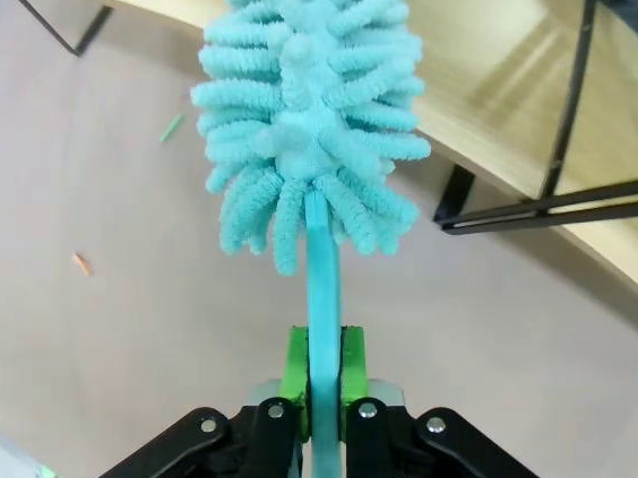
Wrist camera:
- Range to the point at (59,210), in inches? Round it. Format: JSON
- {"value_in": 13}
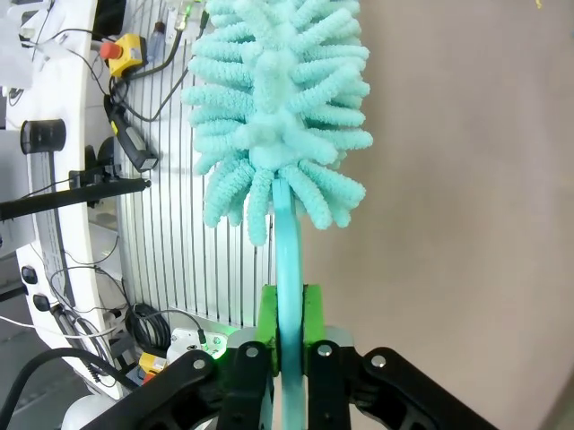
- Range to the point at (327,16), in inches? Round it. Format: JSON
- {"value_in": 4}
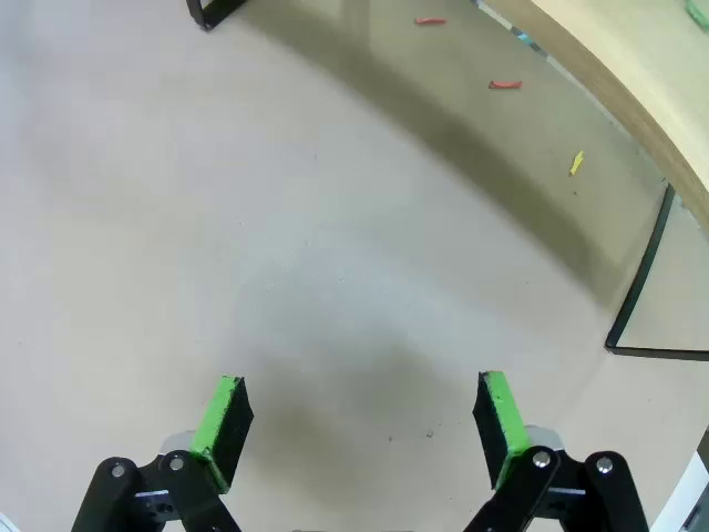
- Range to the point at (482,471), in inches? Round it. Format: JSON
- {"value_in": 10}
